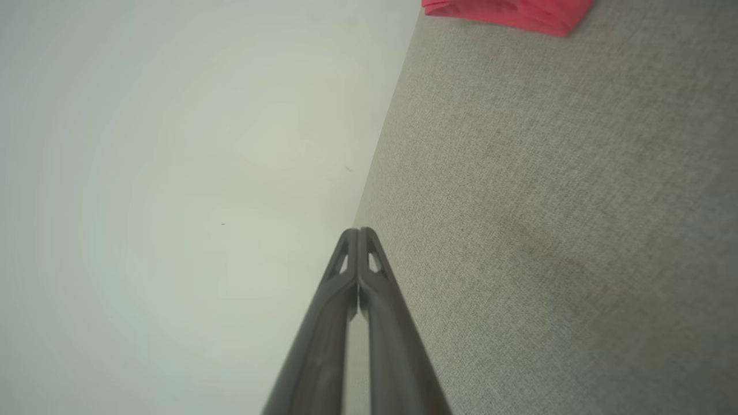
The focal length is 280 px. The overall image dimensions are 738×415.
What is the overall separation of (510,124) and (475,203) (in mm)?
54

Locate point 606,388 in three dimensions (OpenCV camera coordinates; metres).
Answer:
(0.096, 0.066, 0.111)

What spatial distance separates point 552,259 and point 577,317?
2.9cm

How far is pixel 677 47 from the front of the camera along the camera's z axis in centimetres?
10.3

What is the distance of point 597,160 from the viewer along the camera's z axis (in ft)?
0.419

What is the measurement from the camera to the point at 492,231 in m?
0.179

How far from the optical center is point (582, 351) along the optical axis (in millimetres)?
121

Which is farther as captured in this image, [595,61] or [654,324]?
[595,61]

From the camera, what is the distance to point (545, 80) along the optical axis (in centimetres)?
16.1

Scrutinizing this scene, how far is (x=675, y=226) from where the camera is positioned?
0.099 m

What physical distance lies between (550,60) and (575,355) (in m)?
0.158

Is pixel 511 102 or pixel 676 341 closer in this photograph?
pixel 676 341

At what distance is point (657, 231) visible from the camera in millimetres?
103

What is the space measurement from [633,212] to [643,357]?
5.6cm

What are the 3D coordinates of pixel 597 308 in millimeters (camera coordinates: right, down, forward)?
(97, 34, 119)

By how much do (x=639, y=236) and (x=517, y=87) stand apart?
11.6cm

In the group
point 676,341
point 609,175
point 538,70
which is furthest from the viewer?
point 538,70

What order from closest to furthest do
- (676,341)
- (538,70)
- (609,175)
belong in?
(676,341) → (609,175) → (538,70)

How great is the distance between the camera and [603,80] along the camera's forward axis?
13.0 cm

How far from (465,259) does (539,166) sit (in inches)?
2.95

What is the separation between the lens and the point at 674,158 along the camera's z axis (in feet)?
0.332

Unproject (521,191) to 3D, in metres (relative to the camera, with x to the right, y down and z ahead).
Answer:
(0.088, -0.021, 0.164)

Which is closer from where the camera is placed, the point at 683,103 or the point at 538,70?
the point at 683,103
